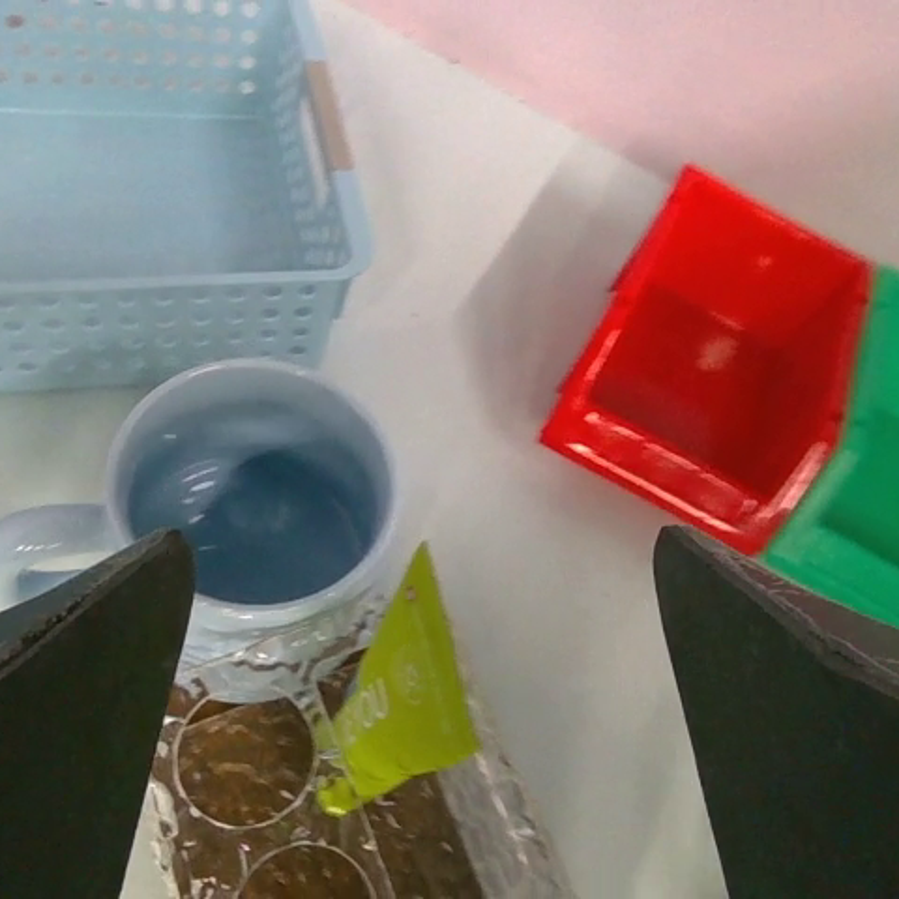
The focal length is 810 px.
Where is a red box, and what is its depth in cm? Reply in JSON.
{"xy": [701, 407], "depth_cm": 46.1}
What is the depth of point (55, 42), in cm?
42.6
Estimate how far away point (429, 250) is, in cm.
47.9
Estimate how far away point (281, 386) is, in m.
0.28
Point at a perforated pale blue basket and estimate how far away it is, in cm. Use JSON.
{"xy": [6, 195], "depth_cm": 42.1}
